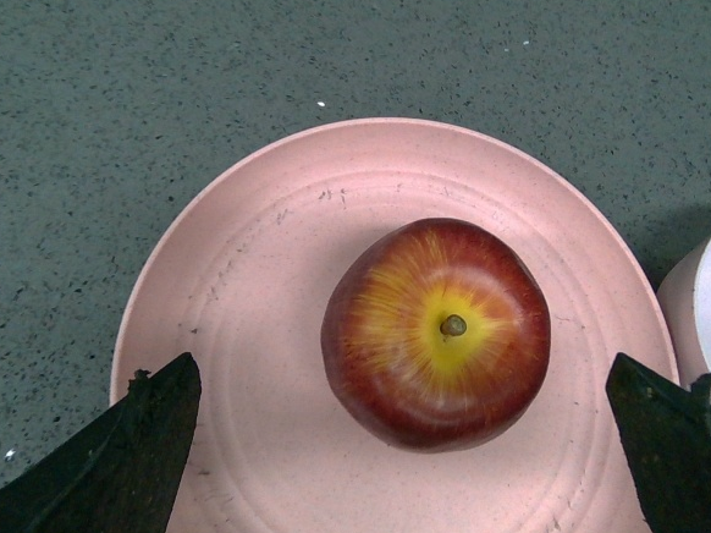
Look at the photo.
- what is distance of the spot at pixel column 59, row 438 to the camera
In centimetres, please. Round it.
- 20 centimetres.
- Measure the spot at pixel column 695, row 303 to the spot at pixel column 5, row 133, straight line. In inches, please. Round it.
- 13 inches.
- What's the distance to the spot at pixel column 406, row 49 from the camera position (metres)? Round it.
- 0.28 metres.
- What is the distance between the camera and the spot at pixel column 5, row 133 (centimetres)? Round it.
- 24 centimetres.
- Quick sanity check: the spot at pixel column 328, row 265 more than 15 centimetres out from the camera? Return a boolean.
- True
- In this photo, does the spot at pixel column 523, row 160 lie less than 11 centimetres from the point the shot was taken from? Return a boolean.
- False
